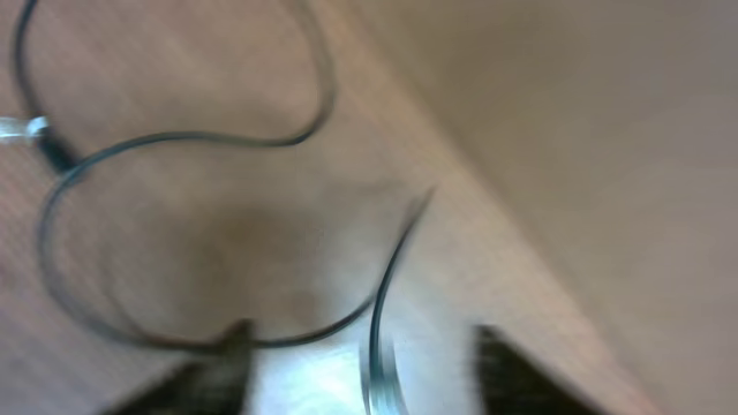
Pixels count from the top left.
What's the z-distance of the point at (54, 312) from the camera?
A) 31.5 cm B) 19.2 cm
B) 19.2 cm

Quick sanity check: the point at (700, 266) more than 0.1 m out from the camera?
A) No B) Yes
B) Yes

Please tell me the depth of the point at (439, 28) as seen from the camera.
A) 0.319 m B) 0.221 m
B) 0.221 m

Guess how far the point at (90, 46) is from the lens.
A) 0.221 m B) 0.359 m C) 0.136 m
A) 0.221 m

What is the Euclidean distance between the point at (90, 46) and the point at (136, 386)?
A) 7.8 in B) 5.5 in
A) 7.8 in

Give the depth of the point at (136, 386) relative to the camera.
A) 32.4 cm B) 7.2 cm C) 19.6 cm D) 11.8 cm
C) 19.6 cm

